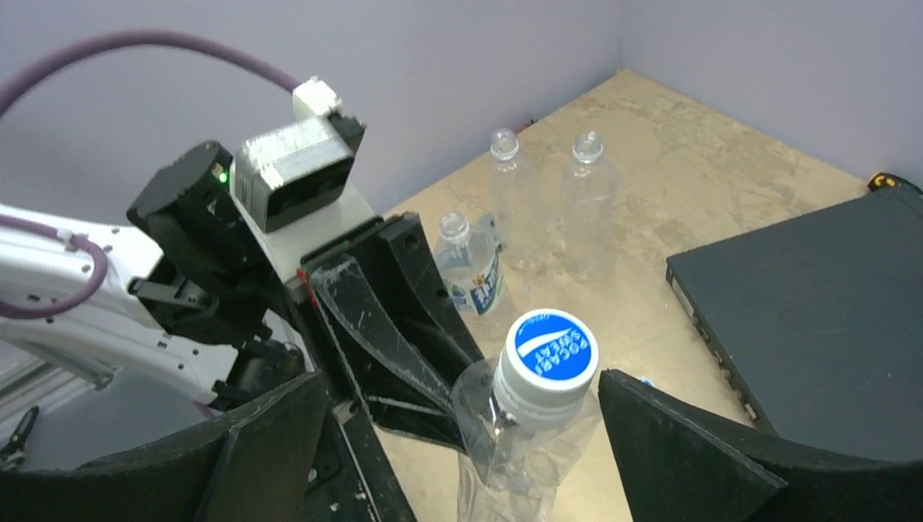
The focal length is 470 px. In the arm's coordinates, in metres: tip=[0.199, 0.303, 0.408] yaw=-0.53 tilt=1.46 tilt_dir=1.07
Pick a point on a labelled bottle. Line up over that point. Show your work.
Labelled bottle: at (471, 272)
Going straight down, the gripper lands at: (491, 435)
Error right in the image ≈ -0.051 m
Error up in the image ≈ 0.257 m
Image right, in the arm's axes = (cos(yaw), sin(yaw)) = (cos(-0.53), sin(-0.53)) = (0.863, -0.506)
Image up, in the arm's axes = (-sin(yaw), cos(yaw)) = (0.506, 0.863)
Move = error right × image right + error up × image up = -0.051 × (0.863, -0.506) + 0.257 × (0.506, 0.863) = (0.086, 0.248) m
Goal = tip + move = (0.199, 0.303) + (0.086, 0.248) = (0.285, 0.551) m
Length of the move = √(0.086² + 0.248²) = 0.262 m
Already lined up (within 0.02 m)? 0.262 ≥ 0.02, so no
